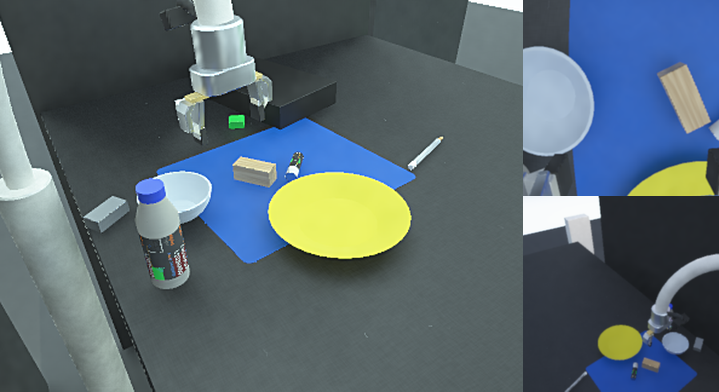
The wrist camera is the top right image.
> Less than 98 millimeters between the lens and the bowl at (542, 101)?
No.
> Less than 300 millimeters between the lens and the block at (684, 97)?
Yes.
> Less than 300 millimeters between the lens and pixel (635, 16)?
Yes.
